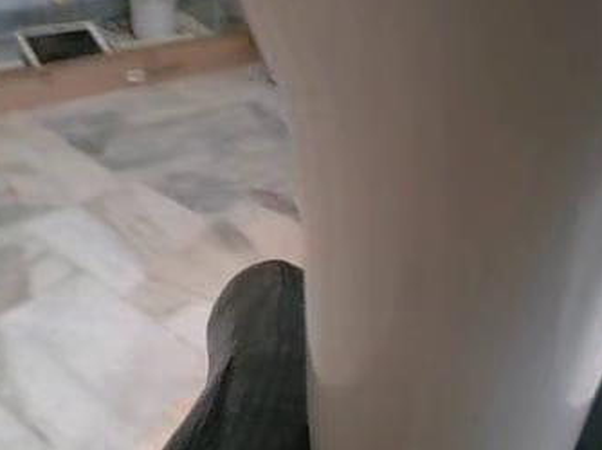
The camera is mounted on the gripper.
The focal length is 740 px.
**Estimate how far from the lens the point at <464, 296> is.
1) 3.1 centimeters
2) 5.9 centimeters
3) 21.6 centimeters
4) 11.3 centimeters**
2) 5.9 centimeters

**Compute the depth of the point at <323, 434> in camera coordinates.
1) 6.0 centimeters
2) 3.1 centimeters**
1) 6.0 centimeters

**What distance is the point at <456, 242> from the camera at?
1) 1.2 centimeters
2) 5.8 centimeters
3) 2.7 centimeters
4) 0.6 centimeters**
2) 5.8 centimeters

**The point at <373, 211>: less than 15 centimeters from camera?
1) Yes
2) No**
1) Yes

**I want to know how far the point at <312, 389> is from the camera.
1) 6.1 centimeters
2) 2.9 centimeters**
1) 6.1 centimeters

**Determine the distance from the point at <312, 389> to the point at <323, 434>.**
0.4 centimeters.

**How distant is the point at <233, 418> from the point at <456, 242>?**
2.4 centimeters.

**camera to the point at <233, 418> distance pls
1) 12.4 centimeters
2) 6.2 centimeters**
2) 6.2 centimeters

